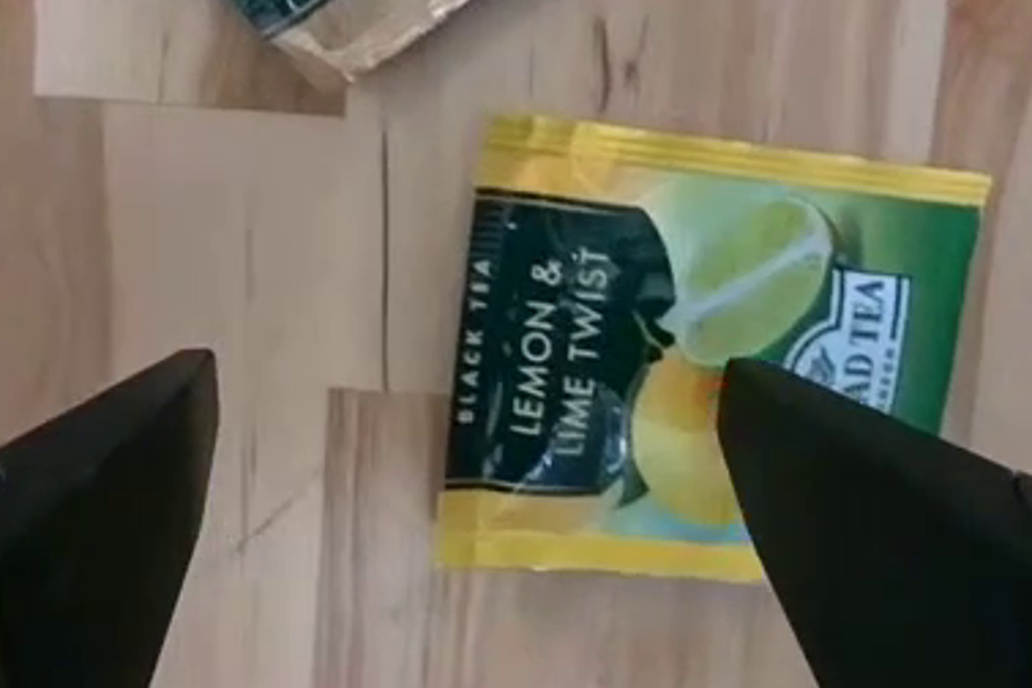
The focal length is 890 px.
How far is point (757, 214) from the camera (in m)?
0.130
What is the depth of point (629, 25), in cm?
13.0
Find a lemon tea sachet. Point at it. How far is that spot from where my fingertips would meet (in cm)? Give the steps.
Where the fingertips would meet: at (489, 403), depth ≈ 11.0 cm
Lemon tea sachet: at (678, 255), depth ≈ 12.9 cm
Ahead = object depth - fingertip depth = 12.9 - 11.0 = 1.9 cm
Right of the fingertips ≈ 2.9 cm
Down from the fingertips ≈ -1.8 cm
Total distance = sqrt(ahead^2 + right^2 + down^2) = sqrt(1.9^2 + 2.9^2 + (-1.8)^2) = 3.9 cm
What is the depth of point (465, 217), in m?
0.132
